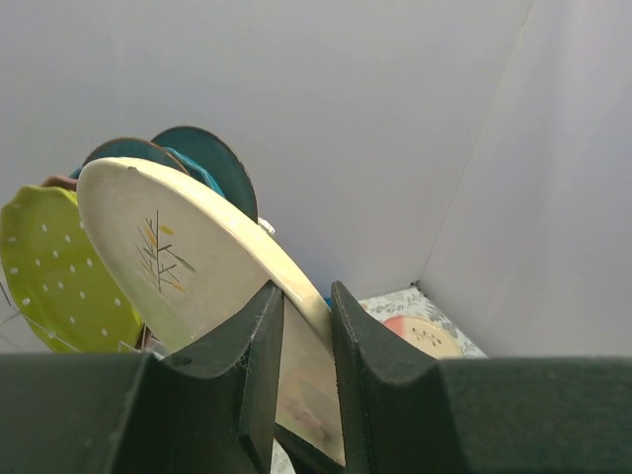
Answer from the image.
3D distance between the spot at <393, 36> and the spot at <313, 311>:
748 mm
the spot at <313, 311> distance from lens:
136 mm
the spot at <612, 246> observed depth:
743 mm
